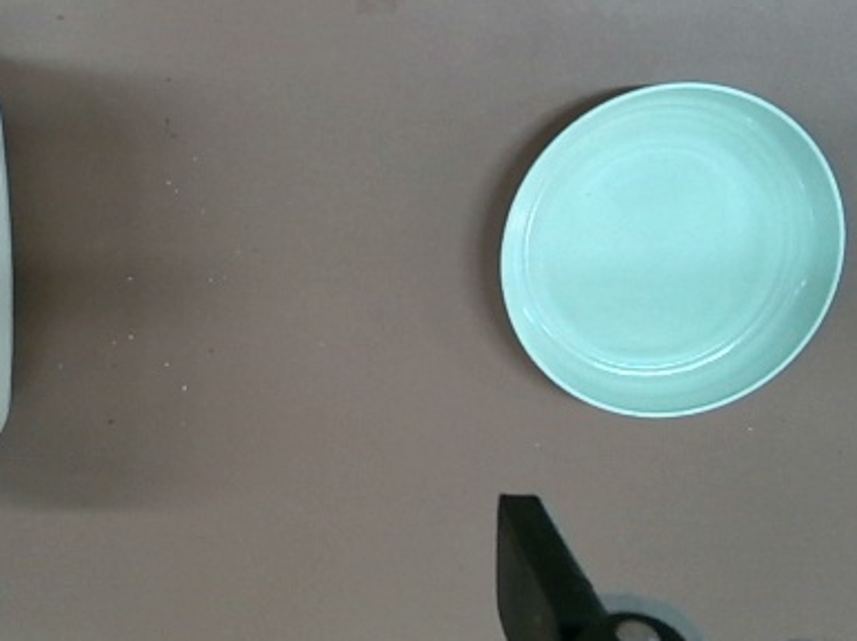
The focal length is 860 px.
- Would the mint-green plate at pixel (673, 240) be left of centre in a horizontally flipped copy of this image? Return JSON.
- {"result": "yes"}
- Does moving the mint-green plate at pixel (673, 240) to the image centre require decreasing its x-coordinate? Return JSON.
- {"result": "yes"}
